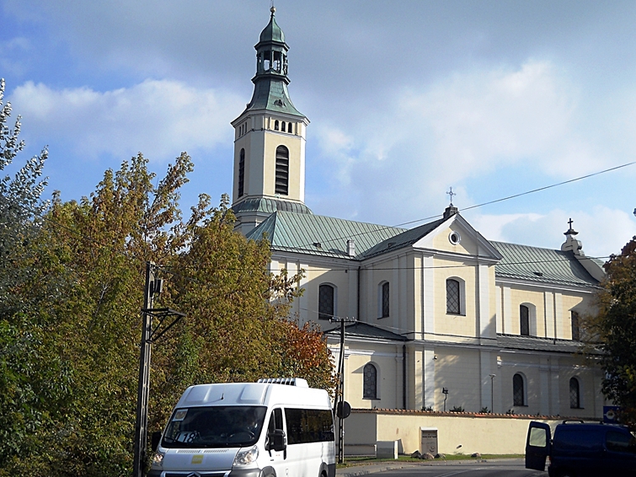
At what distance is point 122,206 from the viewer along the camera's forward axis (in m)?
28.5

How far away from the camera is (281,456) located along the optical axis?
15718mm

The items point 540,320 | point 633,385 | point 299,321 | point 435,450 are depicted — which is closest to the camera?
point 633,385

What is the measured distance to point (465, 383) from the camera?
51611 millimetres

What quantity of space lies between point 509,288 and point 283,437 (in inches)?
1823

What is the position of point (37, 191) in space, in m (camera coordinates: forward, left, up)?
(18.36, 6.23, 1.04)

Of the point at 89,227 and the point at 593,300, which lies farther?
the point at 593,300

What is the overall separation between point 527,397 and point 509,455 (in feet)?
29.3

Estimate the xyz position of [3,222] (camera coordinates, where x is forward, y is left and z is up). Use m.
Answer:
(17.61, 6.70, 0.35)

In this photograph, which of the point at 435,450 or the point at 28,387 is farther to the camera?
the point at 435,450

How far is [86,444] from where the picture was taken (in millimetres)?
20815

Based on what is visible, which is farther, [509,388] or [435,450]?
[509,388]

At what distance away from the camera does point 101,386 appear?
20776mm

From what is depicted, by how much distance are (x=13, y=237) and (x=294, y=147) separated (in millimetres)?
45522

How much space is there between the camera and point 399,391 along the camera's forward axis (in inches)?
1976

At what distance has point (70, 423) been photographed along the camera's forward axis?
65.2ft

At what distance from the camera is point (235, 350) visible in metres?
27.9

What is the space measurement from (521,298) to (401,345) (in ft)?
46.2

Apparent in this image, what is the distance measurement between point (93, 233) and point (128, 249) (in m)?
1.78

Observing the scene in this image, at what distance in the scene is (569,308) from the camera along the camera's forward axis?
62693 mm

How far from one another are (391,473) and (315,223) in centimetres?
2849

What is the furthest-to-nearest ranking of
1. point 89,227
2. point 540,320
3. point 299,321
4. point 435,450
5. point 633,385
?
point 540,320
point 299,321
point 435,450
point 89,227
point 633,385

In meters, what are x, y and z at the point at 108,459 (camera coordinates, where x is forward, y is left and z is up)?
(21.71, 5.53, -5.83)
